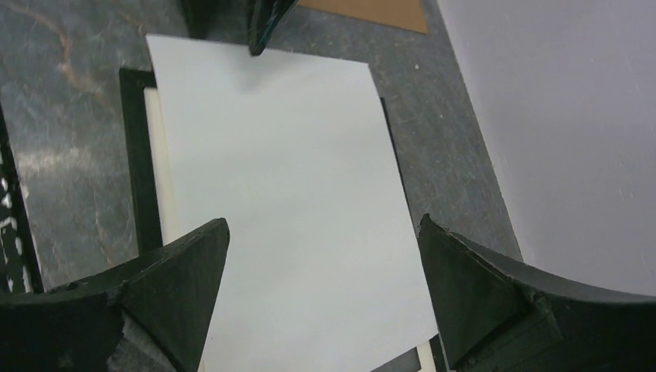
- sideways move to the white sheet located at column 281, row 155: Left 5.0 centimetres
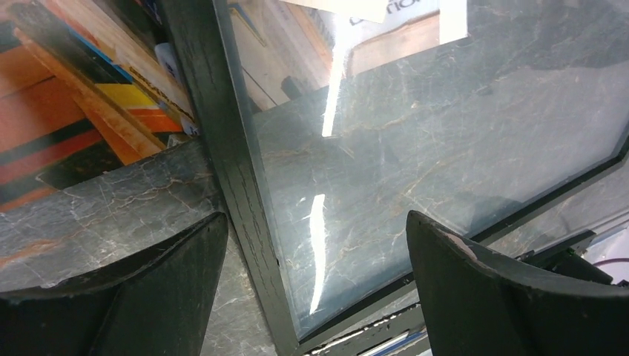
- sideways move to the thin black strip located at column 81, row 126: Left 7.8 centimetres
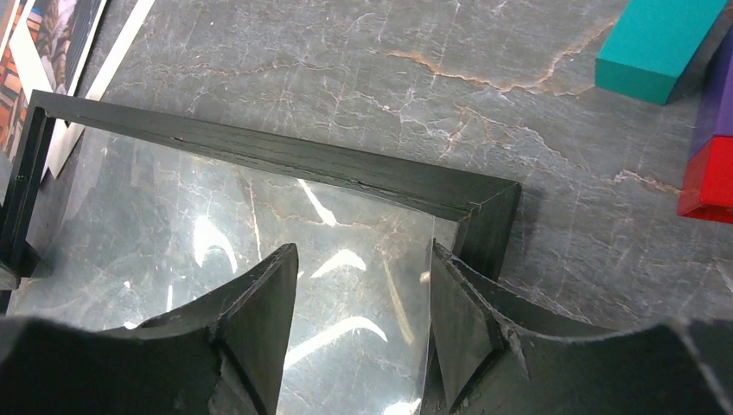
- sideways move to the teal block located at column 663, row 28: Right 9.7 centimetres
